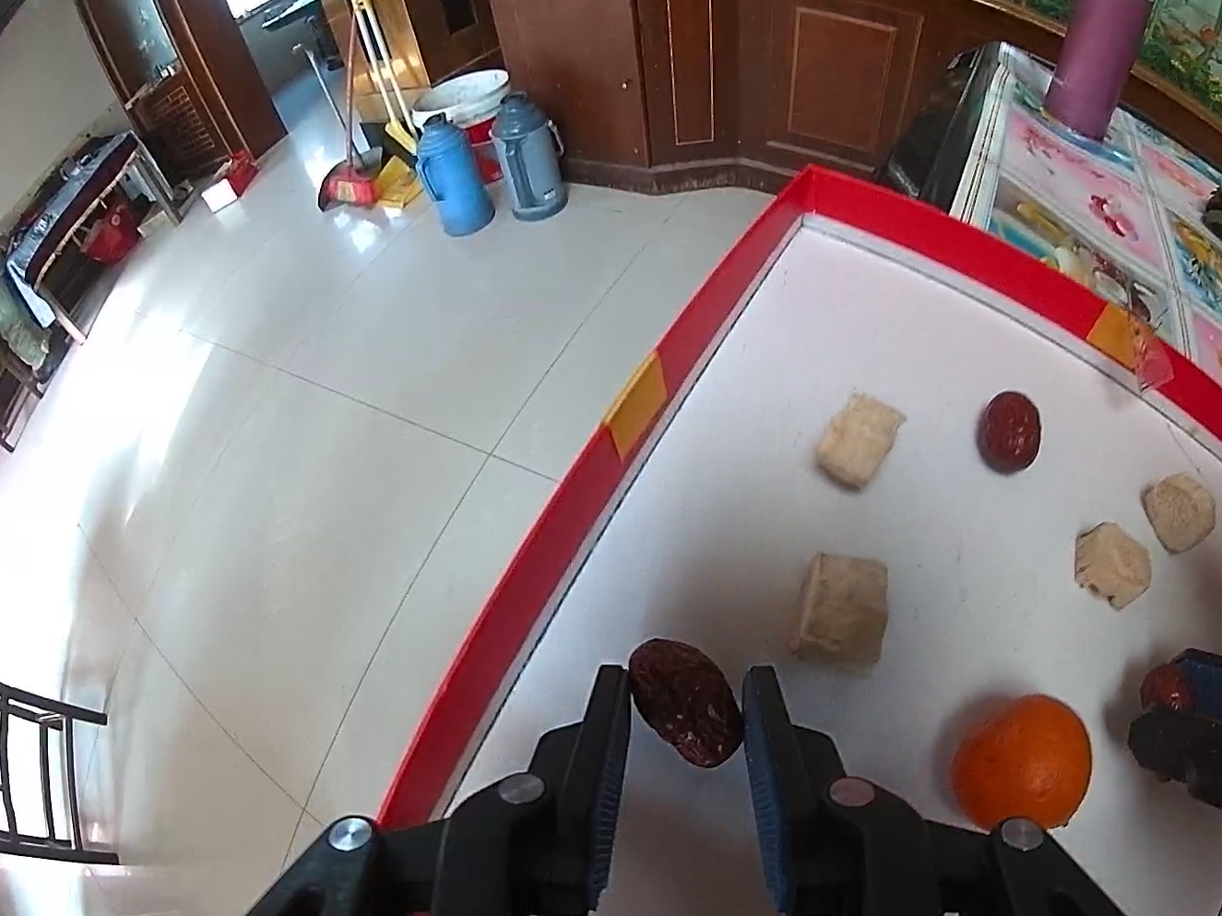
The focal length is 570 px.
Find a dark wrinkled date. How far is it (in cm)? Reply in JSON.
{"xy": [686, 715], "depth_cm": 11.2}
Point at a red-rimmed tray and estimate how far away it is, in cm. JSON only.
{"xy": [541, 543], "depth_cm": 12.7}
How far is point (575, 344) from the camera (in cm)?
113.7
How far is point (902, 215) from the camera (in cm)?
17.3
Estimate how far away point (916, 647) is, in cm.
13.5
